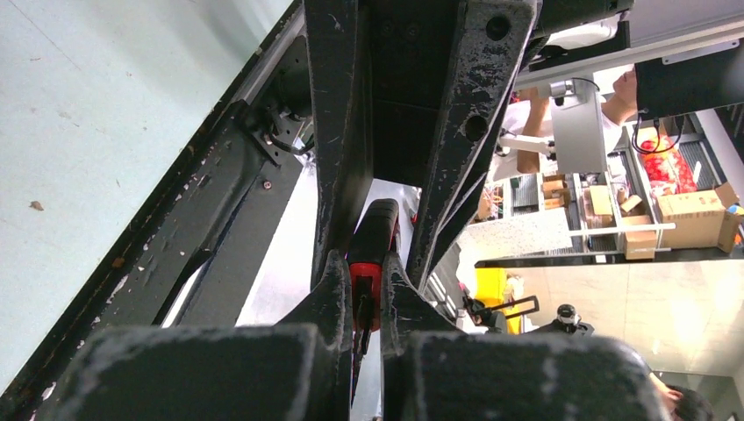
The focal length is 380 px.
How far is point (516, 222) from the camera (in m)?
4.008
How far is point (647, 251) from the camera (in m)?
3.877
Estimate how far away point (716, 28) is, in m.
0.595
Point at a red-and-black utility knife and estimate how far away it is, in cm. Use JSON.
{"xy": [375, 240], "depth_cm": 14.8}
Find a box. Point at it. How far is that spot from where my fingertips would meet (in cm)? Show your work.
Where the fingertips would meet: at (368, 256), depth ≈ 14.9 cm
Box: at (696, 210), depth ≈ 359.9 cm
Forward = object depth - fingertip depth = 359.9 - 14.9 = 345.0 cm
Right of the fingertips ≈ 310.3 cm
Down from the fingertips ≈ -2.3 cm
Straight-line distance = √(forward² + right² + down²) = √(345.0² + 310.3² + (-2.3)²) = 464.0 cm
